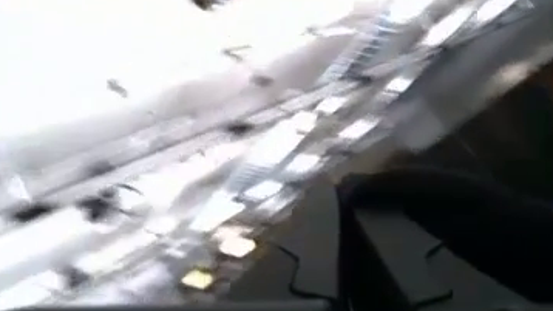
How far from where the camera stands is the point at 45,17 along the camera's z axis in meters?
2.264

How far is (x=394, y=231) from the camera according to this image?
0.079m

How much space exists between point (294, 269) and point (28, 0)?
2417 millimetres

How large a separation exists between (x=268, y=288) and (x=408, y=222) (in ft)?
0.102

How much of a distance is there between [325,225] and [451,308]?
2.8 cm

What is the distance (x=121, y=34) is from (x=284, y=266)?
2.748 m

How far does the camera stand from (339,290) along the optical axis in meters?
0.065

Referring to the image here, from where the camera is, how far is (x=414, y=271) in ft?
0.220

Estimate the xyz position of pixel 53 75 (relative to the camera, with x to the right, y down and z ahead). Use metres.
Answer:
(-1.141, -0.414, 2.608)

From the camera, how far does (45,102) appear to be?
9.021 ft

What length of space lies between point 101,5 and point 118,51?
0.373m

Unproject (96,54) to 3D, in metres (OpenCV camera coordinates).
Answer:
(-0.938, -0.527, 2.642)

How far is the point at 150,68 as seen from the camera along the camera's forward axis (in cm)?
298.8

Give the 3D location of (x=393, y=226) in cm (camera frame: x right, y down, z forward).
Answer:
(1.9, 1.2, 8.1)

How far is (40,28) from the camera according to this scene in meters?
2.307

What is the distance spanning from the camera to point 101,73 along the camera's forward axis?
2.796m

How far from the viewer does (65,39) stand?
2444mm
